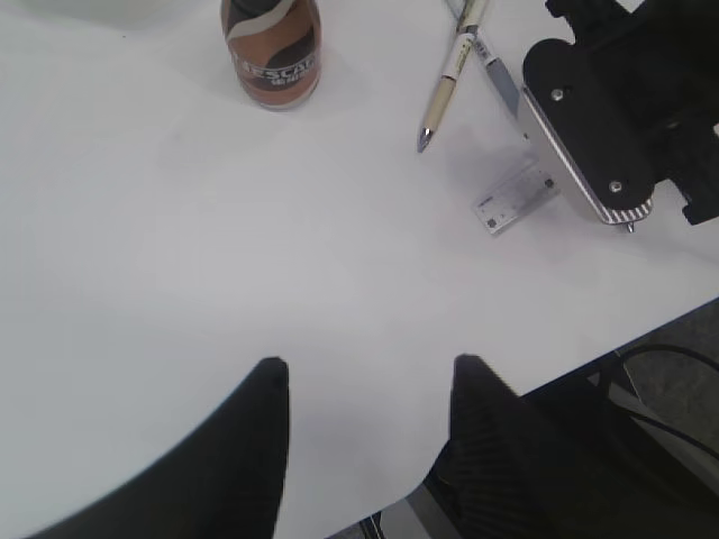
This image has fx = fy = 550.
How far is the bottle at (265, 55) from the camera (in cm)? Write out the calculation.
Actual size ≈ 5.4 cm
Edges: (230, 55), (320, 55)
Apparent size = 320 - 230 = 90 px
Distance = focal length × actual size / apparent size = 550 × 5.4 / 90 = 33.0 cm
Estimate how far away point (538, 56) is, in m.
0.251
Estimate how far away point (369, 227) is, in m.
0.391
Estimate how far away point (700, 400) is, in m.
1.139
